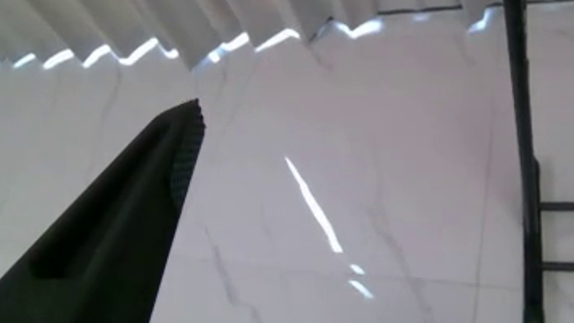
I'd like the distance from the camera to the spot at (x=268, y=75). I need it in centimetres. Looks like 168.0 cm.
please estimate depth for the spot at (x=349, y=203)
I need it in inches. The spot at (x=349, y=203) sits about 51.1 in away.
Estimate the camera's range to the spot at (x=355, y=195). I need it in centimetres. I'd say 130.5 cm.
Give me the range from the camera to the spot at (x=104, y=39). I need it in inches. About 77.5 in from the camera.
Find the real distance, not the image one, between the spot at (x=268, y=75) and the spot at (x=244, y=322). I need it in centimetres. That's roughly 77.8 cm.
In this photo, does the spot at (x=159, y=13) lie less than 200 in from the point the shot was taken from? yes
